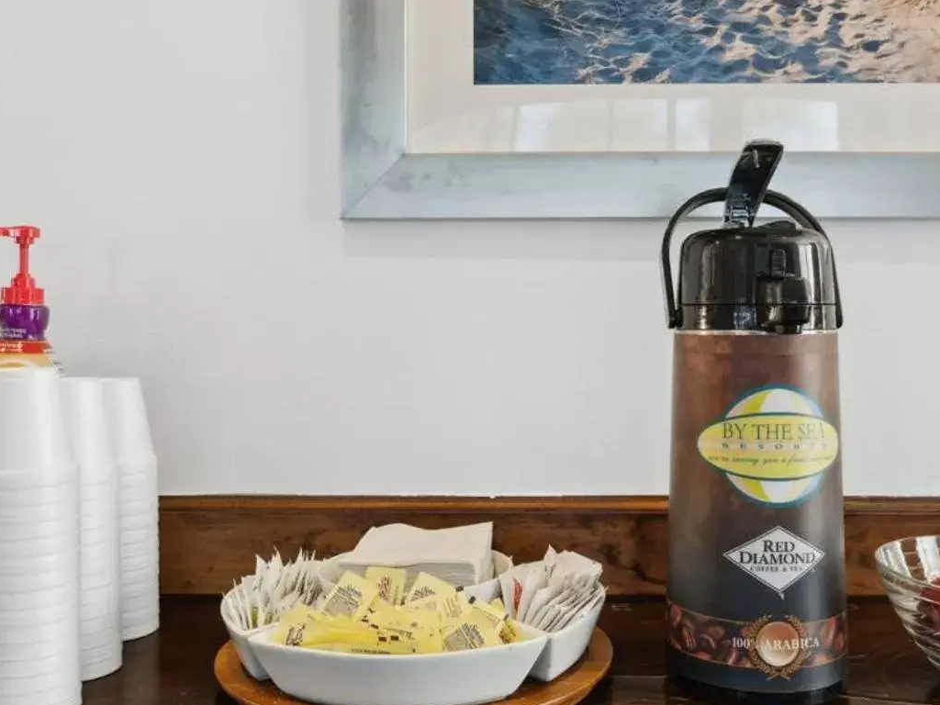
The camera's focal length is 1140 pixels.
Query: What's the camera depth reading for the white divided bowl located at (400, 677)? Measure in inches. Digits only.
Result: 29.6
